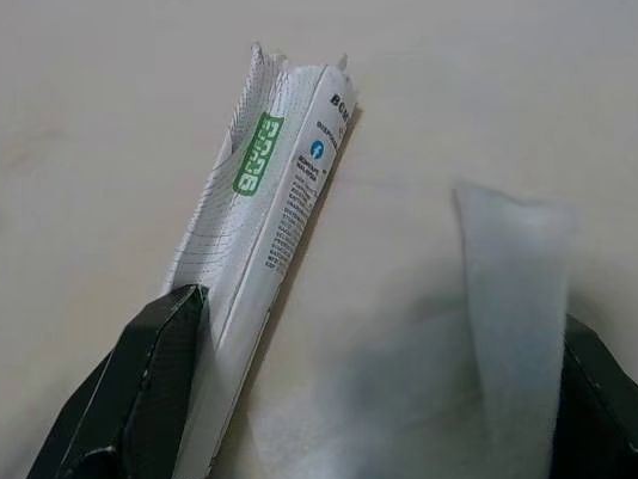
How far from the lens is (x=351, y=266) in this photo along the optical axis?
11.3 cm

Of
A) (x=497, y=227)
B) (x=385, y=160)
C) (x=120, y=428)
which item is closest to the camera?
(x=120, y=428)

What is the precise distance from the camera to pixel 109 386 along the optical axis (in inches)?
2.77

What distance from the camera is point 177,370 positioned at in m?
0.085

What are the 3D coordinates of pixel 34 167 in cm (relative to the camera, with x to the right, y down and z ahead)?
(-9.5, -2.4, 15.8)

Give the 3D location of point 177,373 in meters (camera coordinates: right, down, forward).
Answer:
(-0.025, 0.024, 0.084)

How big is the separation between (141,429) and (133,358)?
11 mm

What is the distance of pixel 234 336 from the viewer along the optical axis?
3.87 inches

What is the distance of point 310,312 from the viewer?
108 mm

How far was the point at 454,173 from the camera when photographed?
0.121 metres

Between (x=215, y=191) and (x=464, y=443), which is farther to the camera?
(x=215, y=191)

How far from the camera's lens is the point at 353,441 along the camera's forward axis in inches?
3.66

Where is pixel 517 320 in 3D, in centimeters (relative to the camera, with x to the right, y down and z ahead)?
(3.3, 1.4, 8.2)

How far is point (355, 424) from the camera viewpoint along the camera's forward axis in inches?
3.71

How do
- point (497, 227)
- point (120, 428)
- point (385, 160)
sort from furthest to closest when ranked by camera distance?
point (385, 160), point (497, 227), point (120, 428)

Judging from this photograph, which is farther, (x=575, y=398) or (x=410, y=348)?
(x=410, y=348)

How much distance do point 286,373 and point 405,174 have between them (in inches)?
2.31

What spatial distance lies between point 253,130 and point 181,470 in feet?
0.255

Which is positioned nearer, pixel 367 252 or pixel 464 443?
pixel 464 443

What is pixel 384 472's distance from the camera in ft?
0.289

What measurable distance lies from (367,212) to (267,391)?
0.050 metres

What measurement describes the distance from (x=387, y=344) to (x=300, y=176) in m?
0.043
